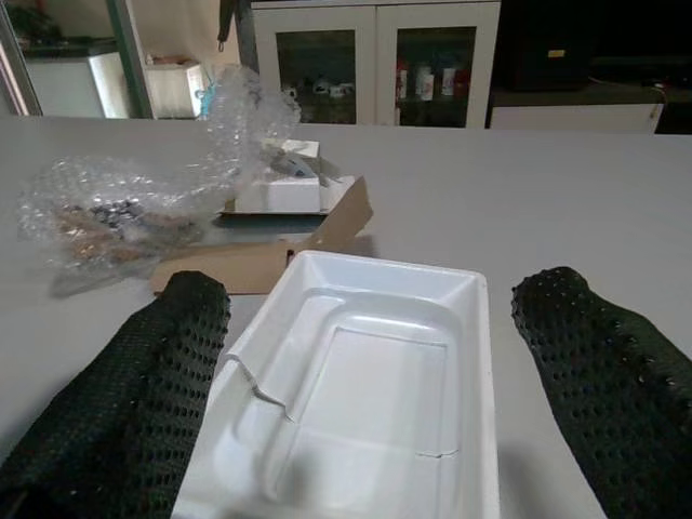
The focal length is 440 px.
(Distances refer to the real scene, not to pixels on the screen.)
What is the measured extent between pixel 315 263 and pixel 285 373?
0.07m

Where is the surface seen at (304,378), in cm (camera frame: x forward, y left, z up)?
(20.3, 1.9, -5.8)

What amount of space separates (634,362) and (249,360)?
15.1 centimetres

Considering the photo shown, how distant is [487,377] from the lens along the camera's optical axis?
6.45 inches

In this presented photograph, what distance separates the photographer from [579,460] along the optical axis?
8.0 centimetres

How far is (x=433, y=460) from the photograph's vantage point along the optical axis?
16.9 cm

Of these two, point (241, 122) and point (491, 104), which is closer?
point (241, 122)

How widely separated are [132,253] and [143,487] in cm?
26.4

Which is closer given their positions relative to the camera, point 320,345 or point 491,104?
point 320,345

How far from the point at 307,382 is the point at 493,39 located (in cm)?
118.4

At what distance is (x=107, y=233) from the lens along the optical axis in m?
0.29

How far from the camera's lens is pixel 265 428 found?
0.581 feet

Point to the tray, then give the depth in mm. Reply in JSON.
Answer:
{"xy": [368, 400], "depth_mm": 194}

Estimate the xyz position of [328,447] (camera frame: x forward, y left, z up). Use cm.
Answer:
(17.4, 0.7, -7.7)

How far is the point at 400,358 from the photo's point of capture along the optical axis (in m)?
0.21

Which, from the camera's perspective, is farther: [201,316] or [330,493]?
[330,493]

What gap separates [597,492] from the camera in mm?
75

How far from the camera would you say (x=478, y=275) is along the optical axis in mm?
221
